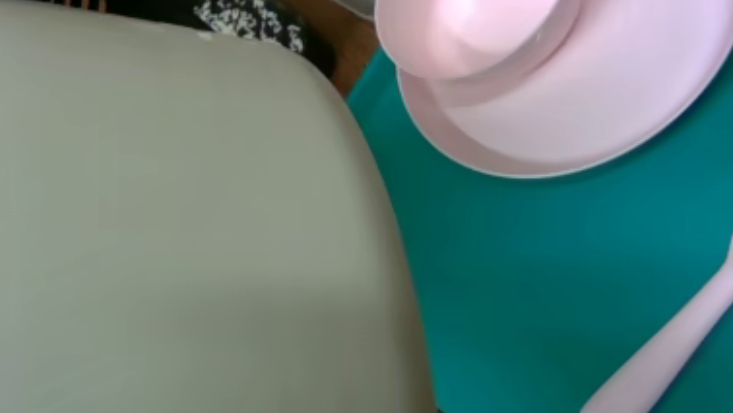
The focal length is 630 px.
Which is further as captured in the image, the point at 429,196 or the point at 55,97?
the point at 429,196

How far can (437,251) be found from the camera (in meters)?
0.397

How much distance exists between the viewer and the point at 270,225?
7.1 centimetres

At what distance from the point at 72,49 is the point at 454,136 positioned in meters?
0.335

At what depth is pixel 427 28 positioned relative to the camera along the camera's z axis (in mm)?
416

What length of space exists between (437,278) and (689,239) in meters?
0.132

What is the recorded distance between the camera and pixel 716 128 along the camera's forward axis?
1.069 ft

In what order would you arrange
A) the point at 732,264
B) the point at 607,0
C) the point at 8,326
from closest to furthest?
the point at 8,326
the point at 732,264
the point at 607,0

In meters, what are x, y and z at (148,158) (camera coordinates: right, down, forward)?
(-0.025, -0.006, 0.069)

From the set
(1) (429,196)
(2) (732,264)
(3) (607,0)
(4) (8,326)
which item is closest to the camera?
(4) (8,326)

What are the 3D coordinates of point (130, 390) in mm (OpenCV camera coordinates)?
(-23, 18, 60)

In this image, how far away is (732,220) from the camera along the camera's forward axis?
1.035 feet

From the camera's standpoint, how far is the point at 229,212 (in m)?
0.070

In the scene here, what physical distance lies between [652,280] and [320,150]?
11.45 inches

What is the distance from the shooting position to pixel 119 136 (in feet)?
0.224

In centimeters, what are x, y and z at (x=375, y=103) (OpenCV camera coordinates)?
(0.4, -7.1, 44.3)

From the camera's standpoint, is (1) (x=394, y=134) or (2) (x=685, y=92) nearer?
(2) (x=685, y=92)

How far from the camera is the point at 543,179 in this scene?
36.7cm

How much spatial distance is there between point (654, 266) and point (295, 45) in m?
0.301

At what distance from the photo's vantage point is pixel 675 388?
12.38 inches

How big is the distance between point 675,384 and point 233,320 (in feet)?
0.986

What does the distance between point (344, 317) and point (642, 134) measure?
300 millimetres

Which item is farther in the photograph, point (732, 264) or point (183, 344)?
point (732, 264)
